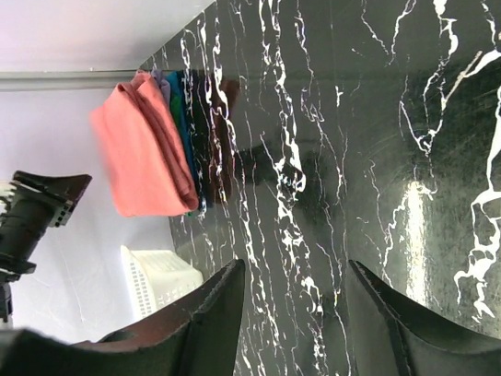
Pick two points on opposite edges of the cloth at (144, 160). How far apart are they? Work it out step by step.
Actual size ≈ 21.7 cm
Edge pixels: (121, 82), (160, 215)
Apparent size = √((160 - 121)² + (215 - 82)²) = 139 px
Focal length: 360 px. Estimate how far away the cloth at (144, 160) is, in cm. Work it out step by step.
Distance = focal length · actual size / apparent size = 360 · 21.7 / 139 = 56.2 cm
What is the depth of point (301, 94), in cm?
32.7
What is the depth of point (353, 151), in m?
0.290
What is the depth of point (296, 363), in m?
0.459
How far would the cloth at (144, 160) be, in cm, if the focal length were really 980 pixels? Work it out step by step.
Distance = focal length · actual size / apparent size = 980 · 21.7 / 139 = 153.0 cm
